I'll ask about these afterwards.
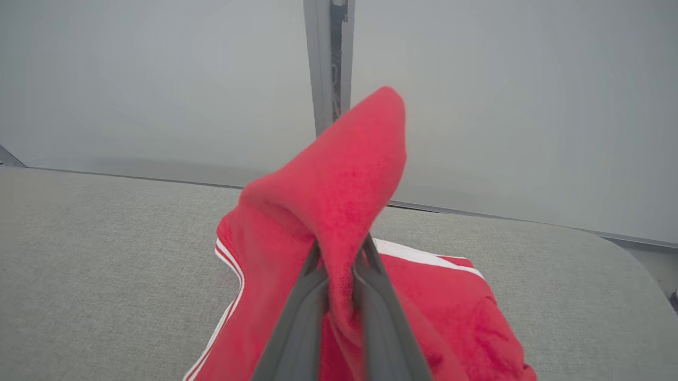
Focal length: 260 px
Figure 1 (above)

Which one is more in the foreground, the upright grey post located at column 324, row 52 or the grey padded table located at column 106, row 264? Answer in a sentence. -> Of the upright grey post located at column 324, row 52 and the grey padded table located at column 106, row 264, the shallower in depth is the grey padded table.
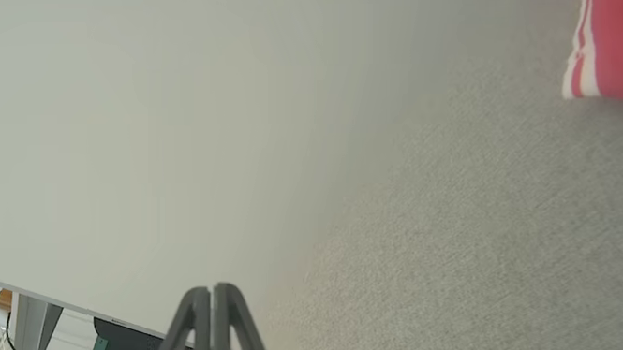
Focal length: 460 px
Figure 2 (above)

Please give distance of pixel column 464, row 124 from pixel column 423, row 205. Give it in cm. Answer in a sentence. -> As the crow flies, pixel column 464, row 124 to pixel column 423, row 205 is 6.2 cm.
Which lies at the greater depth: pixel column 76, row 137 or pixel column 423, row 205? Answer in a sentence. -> Comparing pixel column 423, row 205 and pixel column 76, row 137, the more distant object is pixel column 76, row 137.
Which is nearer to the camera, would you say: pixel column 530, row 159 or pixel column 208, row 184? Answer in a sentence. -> Comparing pixel column 530, row 159 with pixel column 208, row 184, the nearer to the camera is pixel column 530, row 159.
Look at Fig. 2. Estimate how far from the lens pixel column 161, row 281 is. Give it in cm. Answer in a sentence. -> The camera sees pixel column 161, row 281 at a depth of 89.5 cm.
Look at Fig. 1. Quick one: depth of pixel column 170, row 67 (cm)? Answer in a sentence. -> Judging by eye, pixel column 170, row 67 is 47.2 cm from the camera.
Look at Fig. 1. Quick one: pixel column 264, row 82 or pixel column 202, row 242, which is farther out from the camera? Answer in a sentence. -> For pixel column 202, row 242 versus pixel column 264, row 82, the deeper object is pixel column 264, row 82.
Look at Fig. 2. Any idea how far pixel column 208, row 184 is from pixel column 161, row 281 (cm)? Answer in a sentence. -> The Euclidean distance from pixel column 208, row 184 to pixel column 161, row 281 measures 25.7 cm.
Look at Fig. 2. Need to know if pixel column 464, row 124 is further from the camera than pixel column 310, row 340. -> No
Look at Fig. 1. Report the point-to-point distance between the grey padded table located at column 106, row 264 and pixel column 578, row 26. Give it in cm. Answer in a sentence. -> distance from the grey padded table located at column 106, row 264 to pixel column 578, row 26 is roughly 63.2 cm
